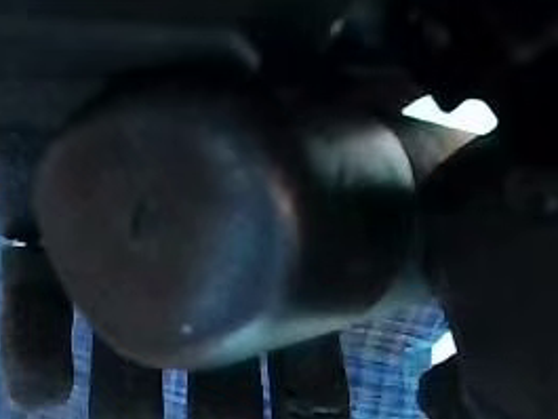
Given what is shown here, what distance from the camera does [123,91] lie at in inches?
2.51

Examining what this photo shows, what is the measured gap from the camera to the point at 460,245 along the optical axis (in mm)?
68

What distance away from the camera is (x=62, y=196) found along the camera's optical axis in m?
0.068

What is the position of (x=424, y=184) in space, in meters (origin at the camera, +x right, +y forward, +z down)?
(0.016, 0.075, -0.002)

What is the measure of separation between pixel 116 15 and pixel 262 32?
0.041ft

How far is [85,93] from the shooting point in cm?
6.6

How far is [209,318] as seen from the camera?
6.2 centimetres

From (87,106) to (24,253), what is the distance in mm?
64

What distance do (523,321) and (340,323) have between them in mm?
18

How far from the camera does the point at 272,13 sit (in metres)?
0.059

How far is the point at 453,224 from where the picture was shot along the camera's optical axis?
69mm

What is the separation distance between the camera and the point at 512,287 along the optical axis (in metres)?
0.063

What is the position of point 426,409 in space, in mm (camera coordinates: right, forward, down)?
(21, 91, 28)

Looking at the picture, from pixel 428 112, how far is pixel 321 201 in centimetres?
2.4

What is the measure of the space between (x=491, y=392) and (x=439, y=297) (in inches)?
0.47

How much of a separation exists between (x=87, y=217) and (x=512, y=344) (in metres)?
0.045

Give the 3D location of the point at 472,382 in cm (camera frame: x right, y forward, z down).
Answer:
(2.1, 7.2, 1.9)

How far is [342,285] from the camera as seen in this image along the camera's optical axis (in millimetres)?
65
